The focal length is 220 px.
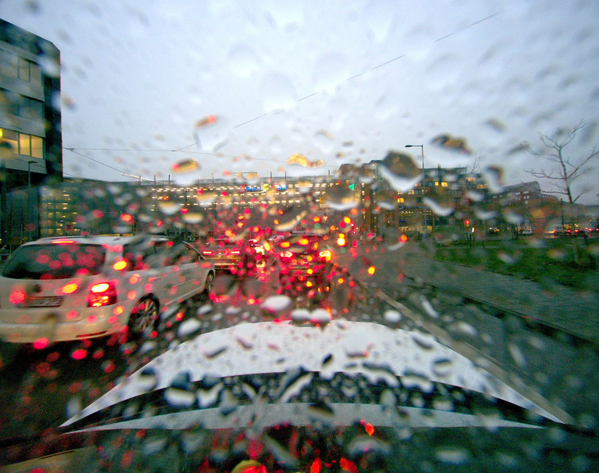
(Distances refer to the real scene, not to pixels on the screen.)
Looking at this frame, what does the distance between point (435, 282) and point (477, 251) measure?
9435mm

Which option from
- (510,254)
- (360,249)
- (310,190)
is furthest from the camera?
(310,190)

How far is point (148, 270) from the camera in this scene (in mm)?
3770

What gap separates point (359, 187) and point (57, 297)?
2588cm

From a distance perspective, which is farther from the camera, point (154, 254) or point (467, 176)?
point (467, 176)

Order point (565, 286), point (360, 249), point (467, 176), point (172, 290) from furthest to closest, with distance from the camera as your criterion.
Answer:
point (360, 249) > point (467, 176) > point (565, 286) > point (172, 290)

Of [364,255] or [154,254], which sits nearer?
[154,254]

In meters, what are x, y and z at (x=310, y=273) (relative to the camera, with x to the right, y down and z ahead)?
(0.21, 1.21, 7.19)

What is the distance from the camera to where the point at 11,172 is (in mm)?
21795

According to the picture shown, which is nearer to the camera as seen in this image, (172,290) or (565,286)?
(172,290)

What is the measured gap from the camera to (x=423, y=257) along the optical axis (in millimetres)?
12357

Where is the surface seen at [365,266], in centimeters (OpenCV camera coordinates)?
(296, 147, 1066)

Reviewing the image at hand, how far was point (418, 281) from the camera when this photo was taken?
7.44m

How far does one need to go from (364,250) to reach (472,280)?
1330 centimetres

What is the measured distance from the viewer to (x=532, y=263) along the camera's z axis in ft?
28.2

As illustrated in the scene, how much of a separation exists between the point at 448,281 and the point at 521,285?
159 centimetres

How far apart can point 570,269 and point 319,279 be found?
26.8ft

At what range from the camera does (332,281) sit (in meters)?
7.20

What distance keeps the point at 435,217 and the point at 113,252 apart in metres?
18.5

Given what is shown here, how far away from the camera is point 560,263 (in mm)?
7997

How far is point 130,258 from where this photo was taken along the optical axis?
3.35 m

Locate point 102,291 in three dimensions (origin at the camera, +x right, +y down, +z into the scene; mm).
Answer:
(-2783, 768, 3104)

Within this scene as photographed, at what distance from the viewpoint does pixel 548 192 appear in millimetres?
8480
